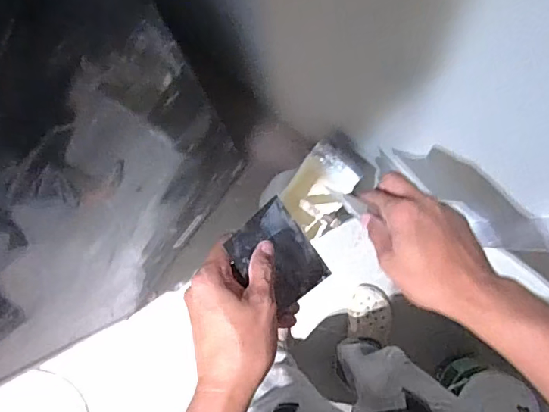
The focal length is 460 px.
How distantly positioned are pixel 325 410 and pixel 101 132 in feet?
2.213

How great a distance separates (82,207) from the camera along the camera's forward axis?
0.943 m

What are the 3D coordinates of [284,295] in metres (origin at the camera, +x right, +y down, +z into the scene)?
(0.009, 0.082, 0.423)

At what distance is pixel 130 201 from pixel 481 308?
823mm

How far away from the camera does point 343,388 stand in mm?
1201

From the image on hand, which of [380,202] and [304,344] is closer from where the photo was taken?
[380,202]

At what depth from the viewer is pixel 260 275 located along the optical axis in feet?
1.274

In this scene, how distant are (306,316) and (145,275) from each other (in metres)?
0.456

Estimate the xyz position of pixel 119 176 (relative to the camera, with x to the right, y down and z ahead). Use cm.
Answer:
(-33.5, -6.3, 99.0)

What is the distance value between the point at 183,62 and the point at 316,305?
2.376 ft

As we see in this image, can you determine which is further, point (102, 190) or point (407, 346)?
point (407, 346)

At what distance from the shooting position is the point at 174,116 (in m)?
0.990

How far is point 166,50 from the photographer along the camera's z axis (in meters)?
1.036

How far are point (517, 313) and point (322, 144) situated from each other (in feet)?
1.777

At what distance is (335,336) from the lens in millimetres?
1237

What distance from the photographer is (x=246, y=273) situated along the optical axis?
404 millimetres

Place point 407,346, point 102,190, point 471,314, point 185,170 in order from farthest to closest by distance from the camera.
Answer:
1. point 407,346
2. point 185,170
3. point 102,190
4. point 471,314

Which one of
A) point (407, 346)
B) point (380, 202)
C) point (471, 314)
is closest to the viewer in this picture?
point (471, 314)

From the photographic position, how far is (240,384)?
1.121 feet

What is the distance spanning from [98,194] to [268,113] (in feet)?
1.687

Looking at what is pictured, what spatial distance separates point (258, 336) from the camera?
35.6 centimetres

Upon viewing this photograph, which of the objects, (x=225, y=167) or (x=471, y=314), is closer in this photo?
(x=471, y=314)

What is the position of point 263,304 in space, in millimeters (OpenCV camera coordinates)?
(-9, 78, 367)
